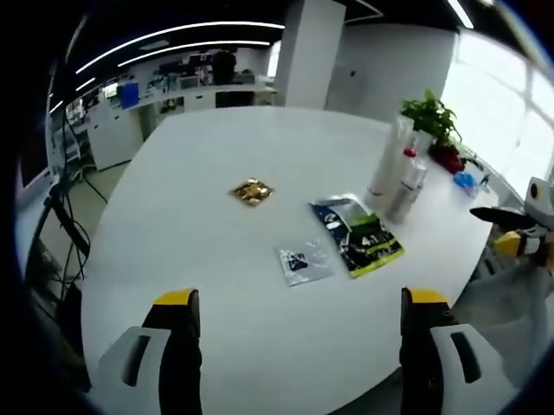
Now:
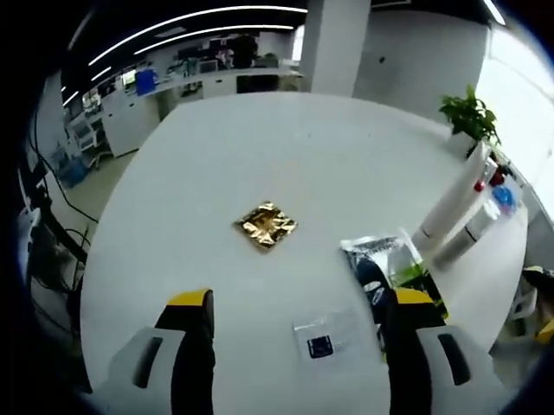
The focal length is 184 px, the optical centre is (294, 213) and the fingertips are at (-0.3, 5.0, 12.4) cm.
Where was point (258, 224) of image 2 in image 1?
[247, 191]
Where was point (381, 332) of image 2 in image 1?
[345, 254]
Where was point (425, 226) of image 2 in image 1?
[370, 187]
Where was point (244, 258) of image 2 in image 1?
[238, 211]
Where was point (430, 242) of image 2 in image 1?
[378, 200]
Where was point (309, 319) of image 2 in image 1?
[288, 245]
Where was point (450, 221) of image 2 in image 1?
[390, 180]
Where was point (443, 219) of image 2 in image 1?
[383, 178]
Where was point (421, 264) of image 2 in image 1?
[372, 214]
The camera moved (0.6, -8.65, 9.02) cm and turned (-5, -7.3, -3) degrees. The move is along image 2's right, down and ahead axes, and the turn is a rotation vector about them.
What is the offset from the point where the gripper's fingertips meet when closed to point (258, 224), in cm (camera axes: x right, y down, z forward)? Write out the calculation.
Match in image 1: (247, 191)
Lens distortion: small
Corrected for the turn = (247, 191) rotated by (5, 7.3, 3) degrees = (272, 173)
Disparity in y = 173 - 224 = -51 px
Pixels from centre = 173 - 213 = -40 px
Depth = (focal length * move down - pixels from centre * move ahead) / disparity = (184 * (-8.65) - (-40) * 9.02) / (-51) = (-1591.6 - (-360.8)) / (-51) = -1230.8 / (-51) = 24.1 cm
Right of the camera = (x - centre x) * depth / focal length = (258 - 294) * 24.1 / 184 = -4.7 cm
Down from the camera = (y - centre y) * depth / focal length = (224 - 213) * 24.1 / 184 = 1.4 cm
Offset = (right, down, depth) - fingertips = (-4.7, 1.4, 24.1) - (-0.3, 5.0, 12.4) = (-4.4, -3.6, 11.7) cm
Between the fingers? no
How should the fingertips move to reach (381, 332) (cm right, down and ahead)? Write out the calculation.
Match in image 1: (345, 254)
Lens distortion: too large to triangulate
Depth ~ 15.1 cm
Right of the camera ~ 9.3 cm
Down from the camera ~ 12.9 cm
Offset = (right, down, depth) - fingertips = (9.3, 12.9, 15.1) - (-0.3, 5.0, 12.4) = (9.6, 7.9, 2.7) cm
Between the fingers? no
